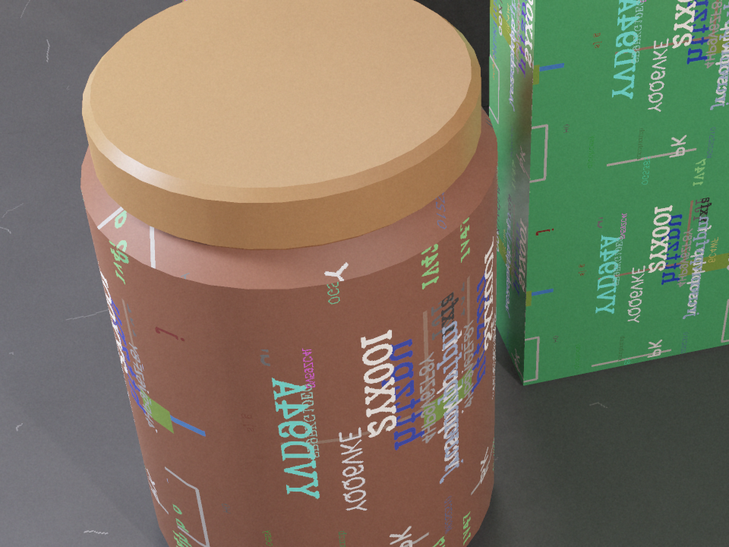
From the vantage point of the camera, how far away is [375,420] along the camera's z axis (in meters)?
0.293

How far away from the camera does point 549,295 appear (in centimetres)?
37.3

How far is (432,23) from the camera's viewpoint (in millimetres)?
298

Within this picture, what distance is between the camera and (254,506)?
1.012 ft

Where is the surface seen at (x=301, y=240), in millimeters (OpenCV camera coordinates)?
(-12, -6, 262)

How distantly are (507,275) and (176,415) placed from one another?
0.401 ft

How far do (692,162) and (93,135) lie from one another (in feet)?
0.520

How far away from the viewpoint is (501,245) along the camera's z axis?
1.272 ft

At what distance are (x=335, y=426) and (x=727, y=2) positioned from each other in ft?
0.447

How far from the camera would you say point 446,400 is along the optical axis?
0.996 feet

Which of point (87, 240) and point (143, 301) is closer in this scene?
point (143, 301)

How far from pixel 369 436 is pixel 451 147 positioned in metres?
0.066

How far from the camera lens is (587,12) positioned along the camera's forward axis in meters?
0.318

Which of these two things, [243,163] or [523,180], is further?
[523,180]

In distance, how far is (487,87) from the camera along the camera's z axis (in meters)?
0.496

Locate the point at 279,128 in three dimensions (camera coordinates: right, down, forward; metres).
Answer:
(-0.016, -0.028, 0.271)

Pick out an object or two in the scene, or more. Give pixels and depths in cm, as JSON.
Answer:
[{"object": "jar", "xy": [301, 269], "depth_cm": 26.5}]

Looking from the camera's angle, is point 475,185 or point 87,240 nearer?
point 475,185
